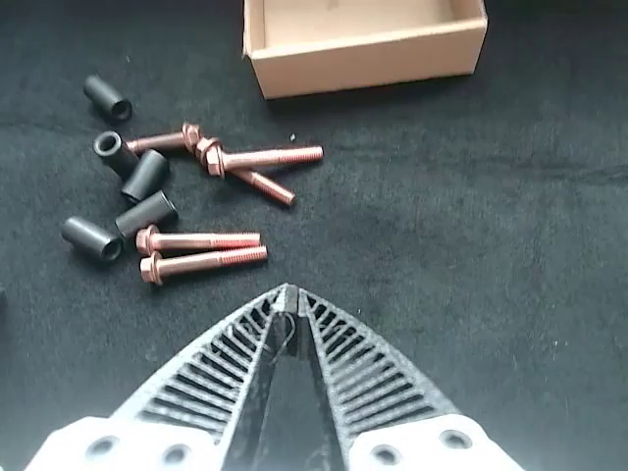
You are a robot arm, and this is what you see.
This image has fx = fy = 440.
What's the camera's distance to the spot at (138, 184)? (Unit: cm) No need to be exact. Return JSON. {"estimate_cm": 30}
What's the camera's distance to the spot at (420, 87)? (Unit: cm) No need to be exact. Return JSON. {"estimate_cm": 33}
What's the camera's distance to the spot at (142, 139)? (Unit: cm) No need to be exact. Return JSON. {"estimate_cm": 32}
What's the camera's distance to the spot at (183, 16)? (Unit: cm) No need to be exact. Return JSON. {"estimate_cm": 38}
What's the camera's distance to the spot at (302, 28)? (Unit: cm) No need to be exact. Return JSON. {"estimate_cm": 36}
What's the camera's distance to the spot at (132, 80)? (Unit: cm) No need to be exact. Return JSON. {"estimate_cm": 35}
